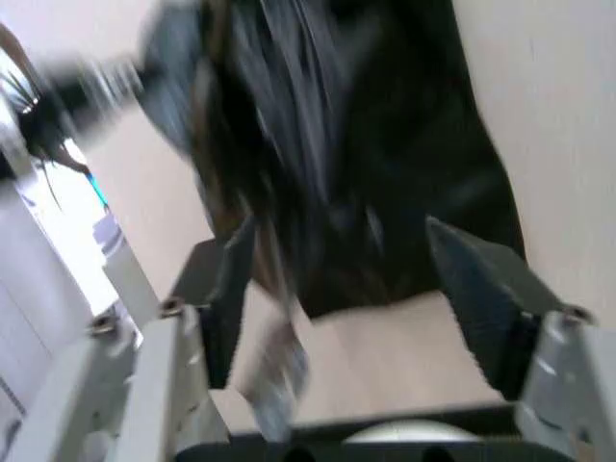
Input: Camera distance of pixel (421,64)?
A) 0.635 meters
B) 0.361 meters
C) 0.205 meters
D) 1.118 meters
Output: B
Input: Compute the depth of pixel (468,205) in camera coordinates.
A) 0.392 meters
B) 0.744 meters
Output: A
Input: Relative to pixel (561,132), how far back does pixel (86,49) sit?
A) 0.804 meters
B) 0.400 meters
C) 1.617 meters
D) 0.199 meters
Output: D
